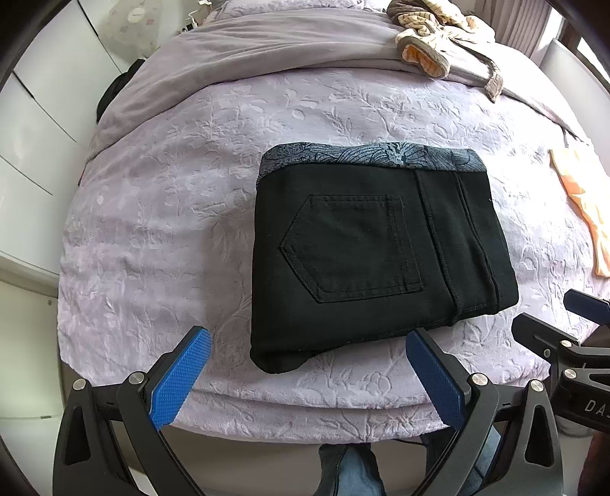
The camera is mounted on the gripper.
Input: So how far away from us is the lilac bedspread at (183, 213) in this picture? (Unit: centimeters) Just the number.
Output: 26.8
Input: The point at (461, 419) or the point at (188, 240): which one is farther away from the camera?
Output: point at (188, 240)
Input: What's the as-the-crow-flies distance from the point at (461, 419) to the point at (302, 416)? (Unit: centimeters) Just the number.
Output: 18.8
